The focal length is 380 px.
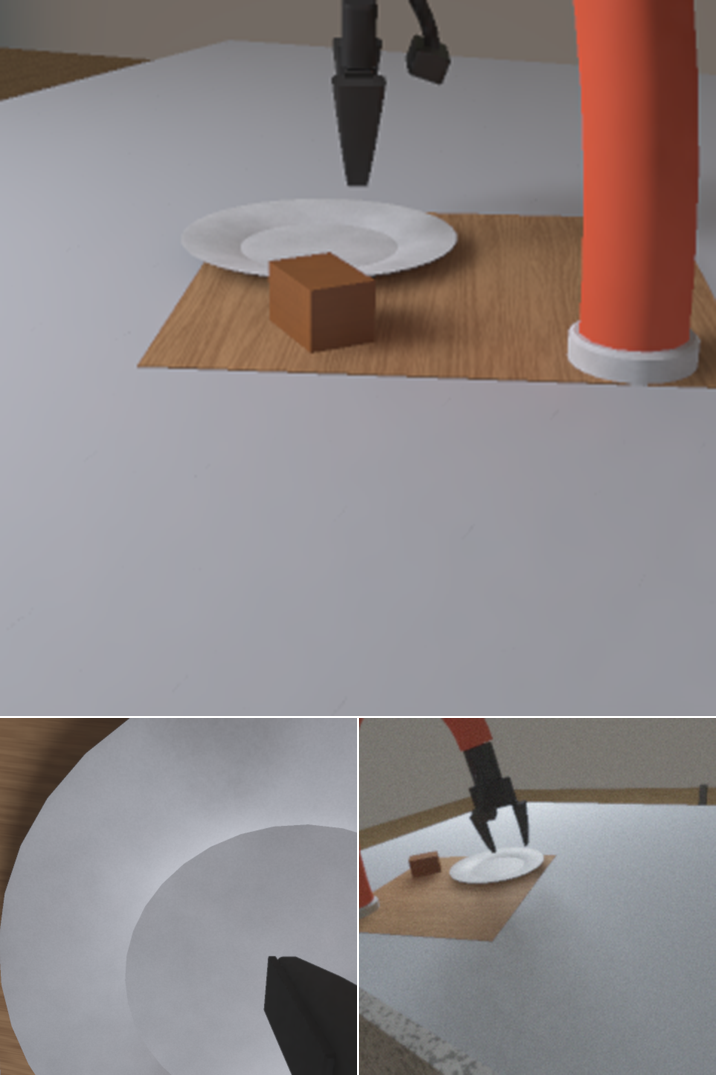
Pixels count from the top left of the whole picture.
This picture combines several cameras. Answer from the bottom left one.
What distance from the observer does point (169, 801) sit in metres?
0.14

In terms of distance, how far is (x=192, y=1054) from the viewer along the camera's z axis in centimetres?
17.8

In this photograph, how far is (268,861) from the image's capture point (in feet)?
0.48

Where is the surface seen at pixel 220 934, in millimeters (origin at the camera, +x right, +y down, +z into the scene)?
(17, 16, 157)

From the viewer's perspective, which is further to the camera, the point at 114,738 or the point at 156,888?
the point at 156,888

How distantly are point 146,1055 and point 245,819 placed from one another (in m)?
0.12

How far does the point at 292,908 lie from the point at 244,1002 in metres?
0.05

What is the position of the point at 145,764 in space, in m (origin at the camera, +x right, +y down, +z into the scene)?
(-0.011, -0.045, 0.131)

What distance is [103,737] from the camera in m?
0.14

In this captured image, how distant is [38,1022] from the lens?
0.17 meters

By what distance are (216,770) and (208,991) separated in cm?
9.1

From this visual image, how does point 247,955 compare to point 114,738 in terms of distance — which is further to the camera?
point 247,955

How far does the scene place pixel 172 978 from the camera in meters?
0.17

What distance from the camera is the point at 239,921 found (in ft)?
0.51

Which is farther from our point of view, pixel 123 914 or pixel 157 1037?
pixel 157 1037

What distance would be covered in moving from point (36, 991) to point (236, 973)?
0.281 ft

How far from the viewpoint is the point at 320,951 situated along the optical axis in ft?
0.51

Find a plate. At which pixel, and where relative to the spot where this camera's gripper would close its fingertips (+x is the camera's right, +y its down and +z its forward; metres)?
(207, 890), offset (0.025, -0.027, 0.048)
